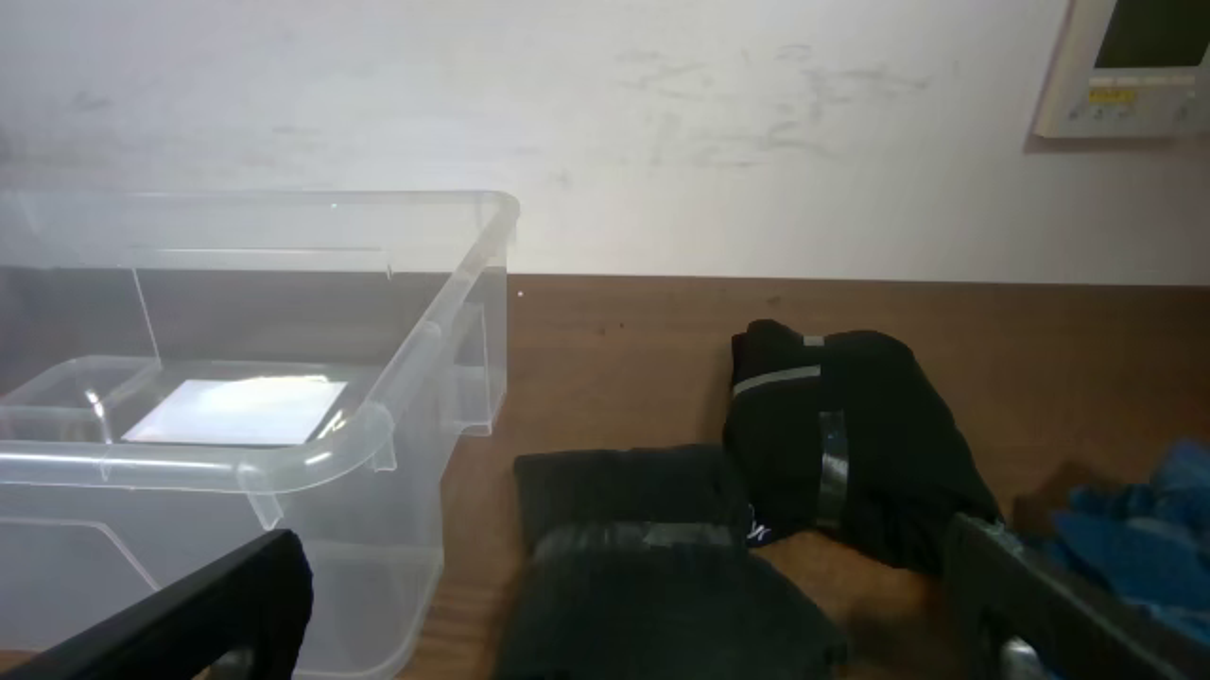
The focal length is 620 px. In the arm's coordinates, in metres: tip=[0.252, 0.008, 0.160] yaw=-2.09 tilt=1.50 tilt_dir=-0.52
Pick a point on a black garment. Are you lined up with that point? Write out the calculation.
Black garment: at (910, 482)
Where the gripper would land, going straight down: below the picture
Gap right in the picture ≈ 0.146 m
Gap up in the picture ≈ 0.158 m
Picture right, in the arm's axes = (cos(yaw), sin(yaw)) = (cos(-2.09), sin(-2.09)) = (-0.496, -0.868)
Picture up, in the arm's axes = (-sin(yaw), cos(yaw)) = (0.868, -0.496)
Move = gap right × picture right + gap up × picture up = 0.146 × (-0.496, -0.868) + 0.158 × (0.868, -0.496) = (0.065, -0.205) m
Target = tip + move = (0.252, 0.008) + (0.065, -0.205) = (0.317, -0.197) m
Distance to move = √(0.065² + (-0.205)²) = 0.215 m
Lined up (within 0.02 m)? 0.215 ≥ 0.02, so no
